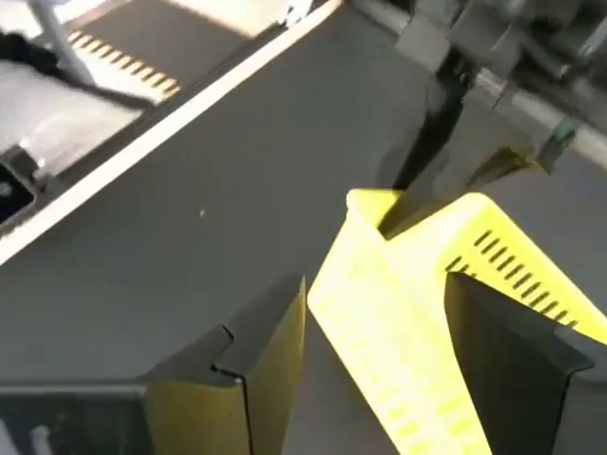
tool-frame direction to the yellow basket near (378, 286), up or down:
down
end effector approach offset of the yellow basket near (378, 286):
4.4 cm
